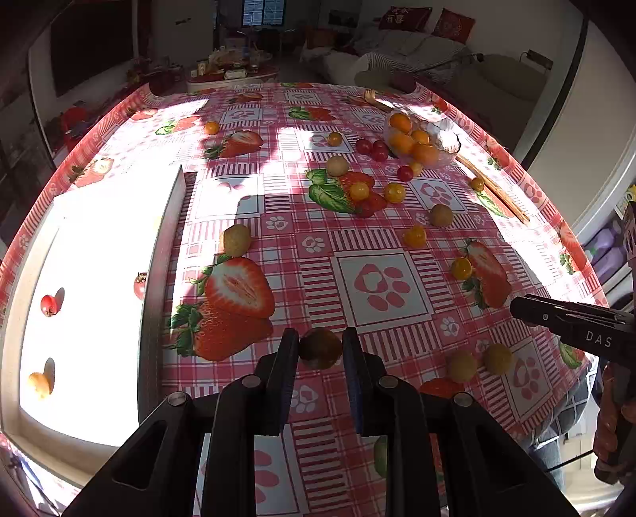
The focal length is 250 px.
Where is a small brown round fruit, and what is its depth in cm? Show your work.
Pixel: (320, 348)
Edge pixels: (320, 327), (320, 370)
Size in the image = 370 - 327 = 43 px
Real size ≈ 2.1 cm
Depth = focal length * real size / size in the image = 250 * 2.1 / 43 = 12.2 cm
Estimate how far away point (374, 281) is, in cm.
19.6
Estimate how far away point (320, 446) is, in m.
0.123
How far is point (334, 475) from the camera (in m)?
0.112
